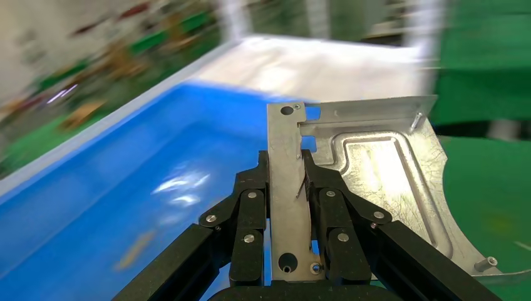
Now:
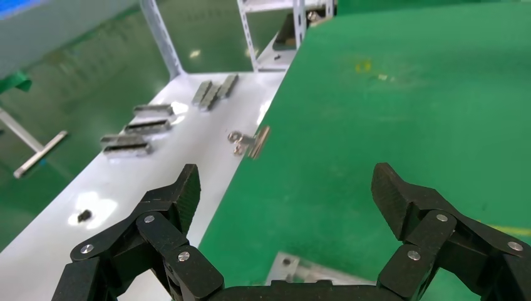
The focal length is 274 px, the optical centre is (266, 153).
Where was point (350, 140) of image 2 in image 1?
out of view
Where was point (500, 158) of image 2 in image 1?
out of view
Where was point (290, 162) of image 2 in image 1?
out of view
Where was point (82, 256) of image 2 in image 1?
on the gripper
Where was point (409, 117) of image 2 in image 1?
out of view
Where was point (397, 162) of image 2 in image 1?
out of view
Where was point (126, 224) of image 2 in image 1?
on the gripper
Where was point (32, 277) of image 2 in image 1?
out of view
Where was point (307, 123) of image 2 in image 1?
out of view
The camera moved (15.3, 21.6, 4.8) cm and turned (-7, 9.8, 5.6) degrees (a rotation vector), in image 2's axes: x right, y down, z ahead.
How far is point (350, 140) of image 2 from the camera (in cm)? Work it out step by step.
Match in image 1: out of view, so can't triangulate
Depth by eye ≈ 41.5 cm
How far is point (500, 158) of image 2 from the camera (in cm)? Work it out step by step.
Match in image 1: out of view, so can't triangulate
Depth by eye ≈ 34.5 cm
